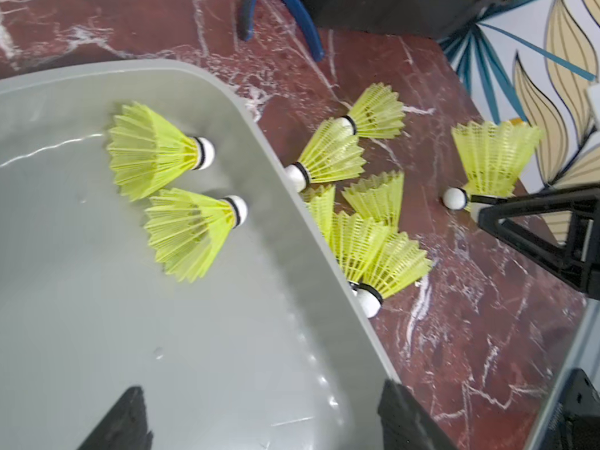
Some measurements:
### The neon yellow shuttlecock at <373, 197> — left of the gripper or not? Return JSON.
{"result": false}

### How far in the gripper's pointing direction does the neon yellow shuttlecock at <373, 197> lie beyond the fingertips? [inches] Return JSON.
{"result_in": 10.8}

